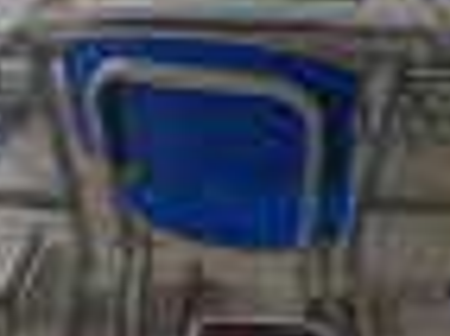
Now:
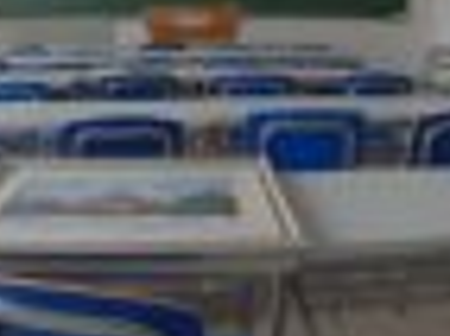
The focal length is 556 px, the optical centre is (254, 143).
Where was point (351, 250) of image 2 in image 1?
out of view
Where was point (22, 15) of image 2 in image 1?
out of view
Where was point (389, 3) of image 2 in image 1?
out of view
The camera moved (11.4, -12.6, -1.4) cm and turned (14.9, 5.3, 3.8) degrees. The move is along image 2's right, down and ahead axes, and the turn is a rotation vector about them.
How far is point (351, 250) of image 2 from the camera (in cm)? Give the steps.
Match in image 1: out of view, so can't triangulate
Estimated depth ≈ 82.7 cm
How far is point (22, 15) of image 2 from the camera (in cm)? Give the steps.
Match in image 1: out of view, so can't triangulate
Estimated depth ≈ 618.3 cm
